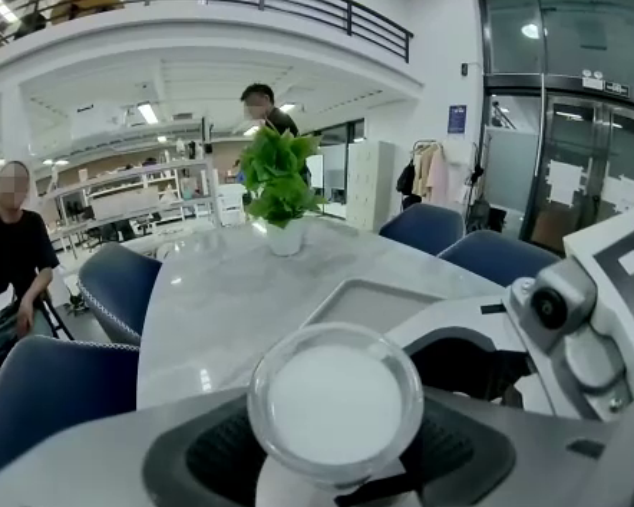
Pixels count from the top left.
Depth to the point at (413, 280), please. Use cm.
Approximately 43.9 cm.

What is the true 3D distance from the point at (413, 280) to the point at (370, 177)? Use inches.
Approximately 159.0 in.

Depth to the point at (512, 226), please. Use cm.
Approximately 263.3 cm.

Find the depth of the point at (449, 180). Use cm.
Approximately 302.6 cm.

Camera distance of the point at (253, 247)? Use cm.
Approximately 63.9 cm.

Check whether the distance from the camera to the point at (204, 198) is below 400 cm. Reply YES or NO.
YES.

